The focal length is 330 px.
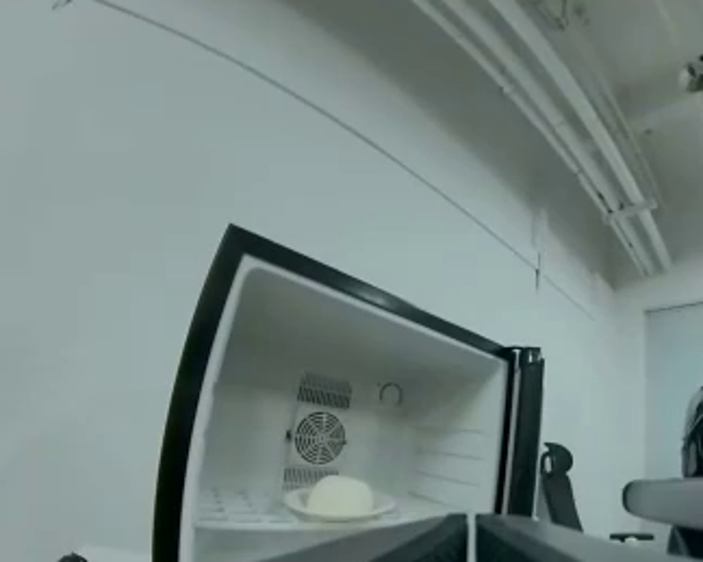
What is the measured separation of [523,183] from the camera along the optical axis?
1848 millimetres

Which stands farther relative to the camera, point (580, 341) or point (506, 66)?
point (580, 341)

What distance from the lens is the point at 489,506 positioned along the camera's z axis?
0.348 meters

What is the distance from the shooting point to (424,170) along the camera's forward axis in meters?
1.440

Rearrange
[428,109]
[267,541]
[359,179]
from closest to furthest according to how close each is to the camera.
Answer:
[267,541]
[359,179]
[428,109]

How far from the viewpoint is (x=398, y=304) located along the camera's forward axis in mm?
374

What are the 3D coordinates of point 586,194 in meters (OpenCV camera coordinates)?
(1.957, -0.872, 2.386)

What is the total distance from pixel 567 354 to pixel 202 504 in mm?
2010

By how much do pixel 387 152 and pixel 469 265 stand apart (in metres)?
0.600

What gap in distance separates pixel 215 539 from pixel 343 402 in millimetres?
279

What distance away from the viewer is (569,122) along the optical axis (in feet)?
4.837

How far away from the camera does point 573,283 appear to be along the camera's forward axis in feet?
6.264

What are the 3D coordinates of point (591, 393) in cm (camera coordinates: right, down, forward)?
(159.3, 73.5, 171.4)

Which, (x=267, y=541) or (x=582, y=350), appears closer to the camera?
(x=267, y=541)

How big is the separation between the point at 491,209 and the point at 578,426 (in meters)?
1.449

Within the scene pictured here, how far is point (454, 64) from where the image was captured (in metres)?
1.754

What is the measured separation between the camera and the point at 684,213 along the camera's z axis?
75.60 inches

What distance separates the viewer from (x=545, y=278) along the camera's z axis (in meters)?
1.735

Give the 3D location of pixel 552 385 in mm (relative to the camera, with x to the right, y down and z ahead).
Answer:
(1098, 565, 1520)

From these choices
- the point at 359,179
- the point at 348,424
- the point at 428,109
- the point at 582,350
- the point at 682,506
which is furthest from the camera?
the point at 582,350

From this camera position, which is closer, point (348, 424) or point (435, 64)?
point (348, 424)

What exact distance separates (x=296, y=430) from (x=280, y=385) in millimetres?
71

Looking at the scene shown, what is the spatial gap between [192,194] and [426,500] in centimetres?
98.4
